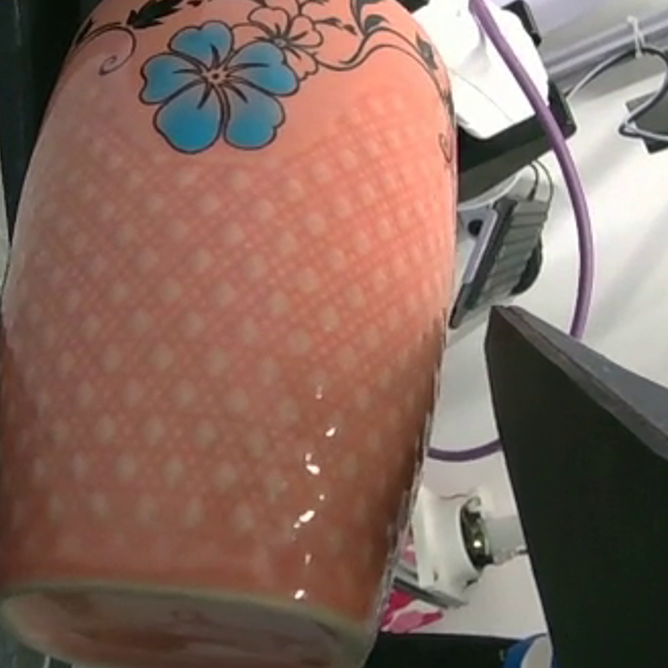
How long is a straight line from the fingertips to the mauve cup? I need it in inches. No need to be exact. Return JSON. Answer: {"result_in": 2}
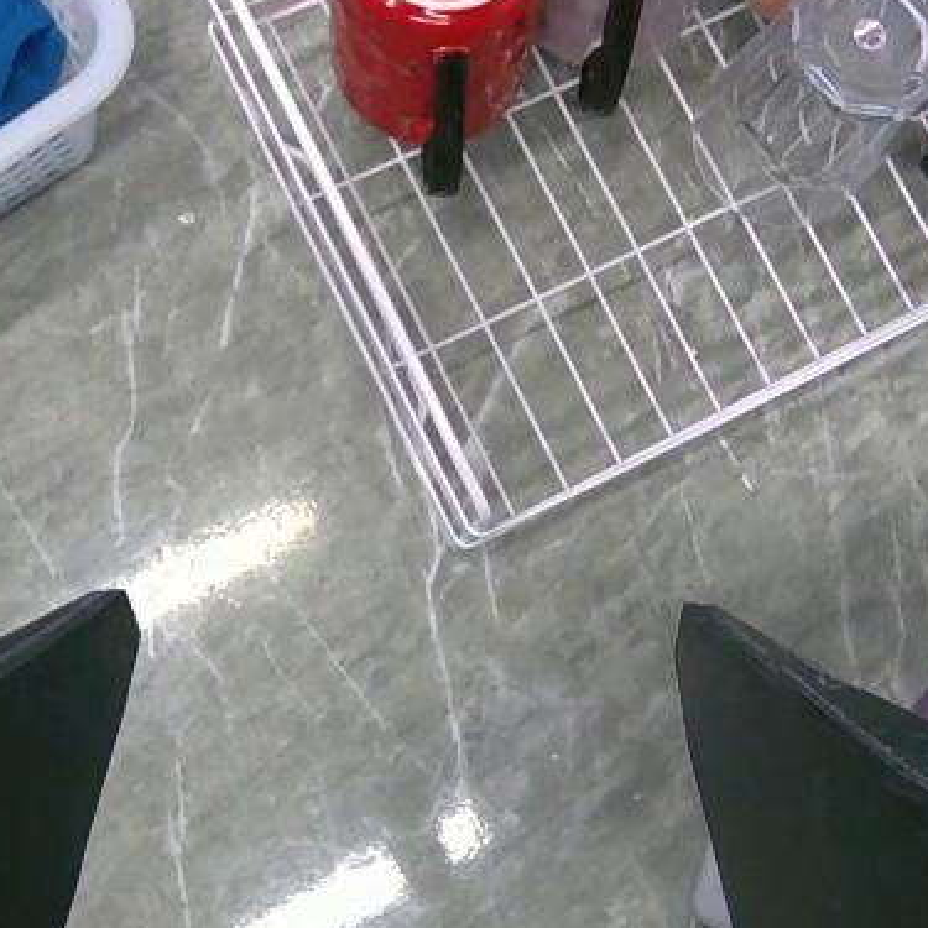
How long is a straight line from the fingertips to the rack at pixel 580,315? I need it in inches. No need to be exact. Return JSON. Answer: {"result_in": 14}
